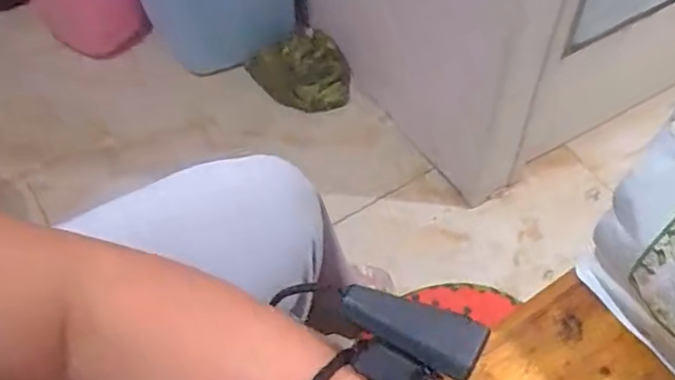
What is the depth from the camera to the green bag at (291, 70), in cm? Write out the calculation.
Edges: (245, 69), (350, 69)
Real span parallel to the image plane: about 18.7 cm
Apparent span = 350 - 245 = 105 px
Focal length: about 660 px
Depth = focal length * real span / apparent span = 660 * 18.7 / 105 = 117.5 cm
